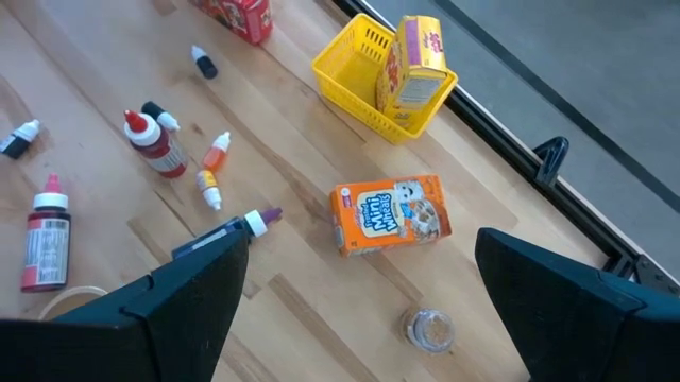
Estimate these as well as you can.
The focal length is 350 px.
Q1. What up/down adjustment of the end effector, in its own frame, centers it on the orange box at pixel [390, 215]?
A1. 10.5 cm down.

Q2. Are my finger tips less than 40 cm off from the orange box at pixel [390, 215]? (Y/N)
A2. Y.

